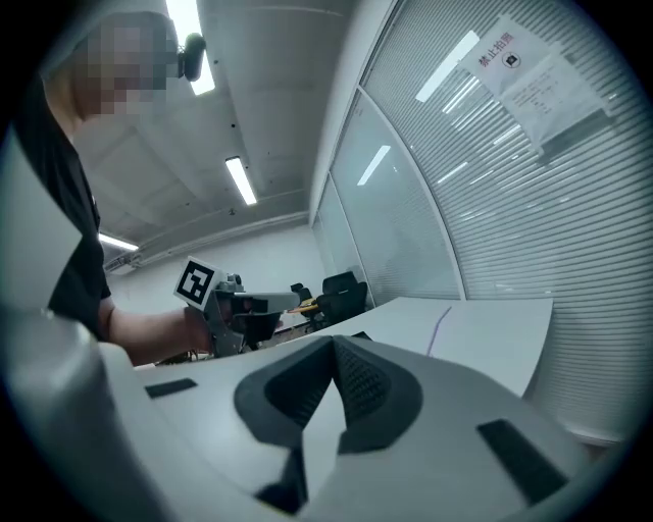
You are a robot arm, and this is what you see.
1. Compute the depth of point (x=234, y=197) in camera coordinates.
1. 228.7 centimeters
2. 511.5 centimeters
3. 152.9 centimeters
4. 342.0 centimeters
4. 342.0 centimeters
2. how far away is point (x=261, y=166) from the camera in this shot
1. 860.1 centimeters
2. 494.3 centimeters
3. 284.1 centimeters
3. 284.1 centimeters
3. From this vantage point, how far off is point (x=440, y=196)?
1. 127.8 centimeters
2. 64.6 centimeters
2. 64.6 centimeters
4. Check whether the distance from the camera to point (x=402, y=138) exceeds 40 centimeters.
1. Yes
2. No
1. Yes
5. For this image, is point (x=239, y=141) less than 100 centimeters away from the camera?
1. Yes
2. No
2. No
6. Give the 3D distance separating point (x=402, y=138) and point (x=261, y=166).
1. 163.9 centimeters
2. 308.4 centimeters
2. 308.4 centimeters
